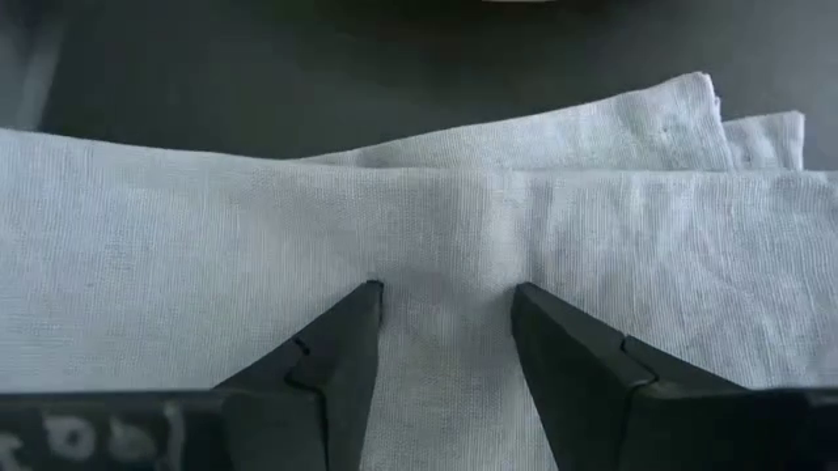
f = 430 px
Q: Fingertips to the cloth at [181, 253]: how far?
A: 0.074 meters
